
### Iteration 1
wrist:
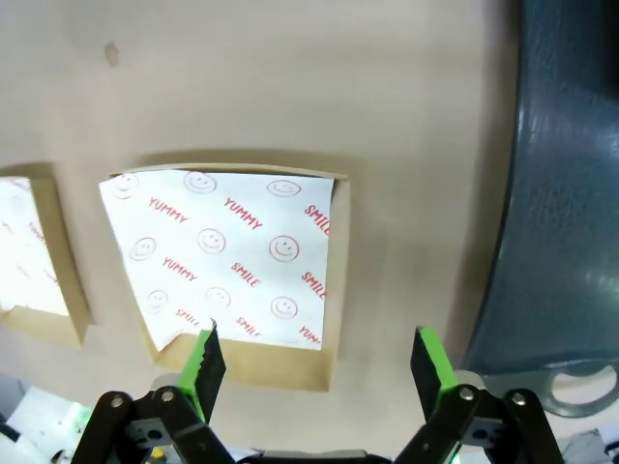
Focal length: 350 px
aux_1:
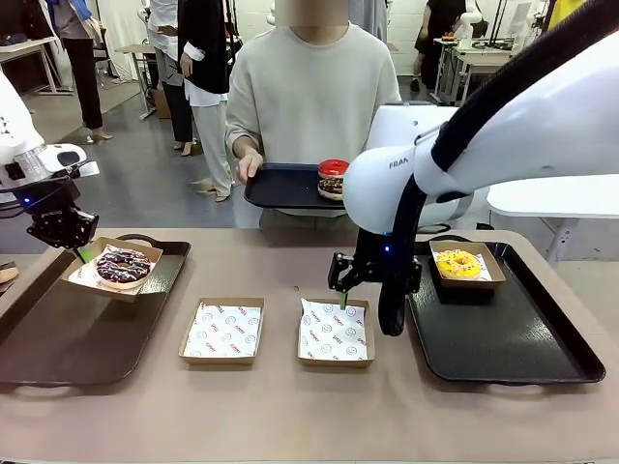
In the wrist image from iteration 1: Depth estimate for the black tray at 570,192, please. Roughly 16.8 centimetres
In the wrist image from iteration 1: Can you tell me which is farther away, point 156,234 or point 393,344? Point 393,344

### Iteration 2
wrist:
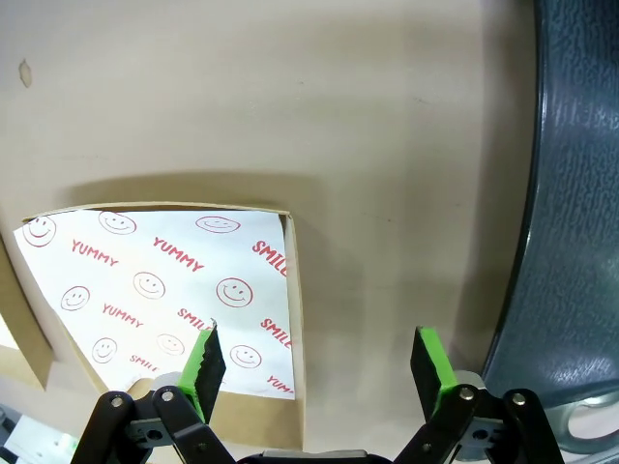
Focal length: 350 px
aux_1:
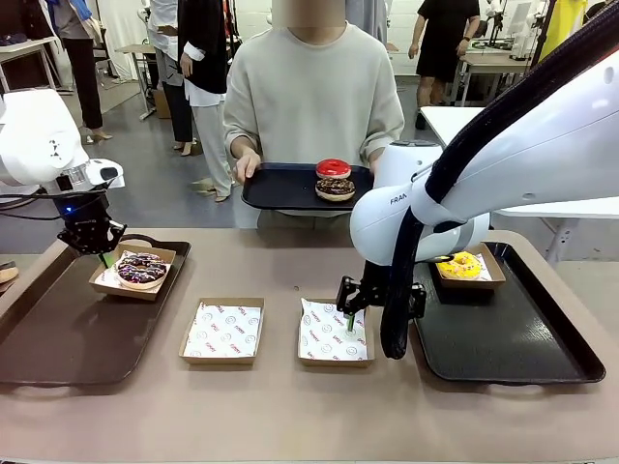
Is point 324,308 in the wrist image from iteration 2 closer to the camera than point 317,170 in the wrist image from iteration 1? Yes
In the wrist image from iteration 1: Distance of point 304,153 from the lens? Roughly 18.4 centimetres
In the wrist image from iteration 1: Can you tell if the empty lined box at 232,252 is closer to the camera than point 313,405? Yes
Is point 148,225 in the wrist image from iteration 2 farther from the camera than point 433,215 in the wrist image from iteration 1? No
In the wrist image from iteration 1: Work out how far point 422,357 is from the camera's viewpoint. Roughly 11.6 centimetres
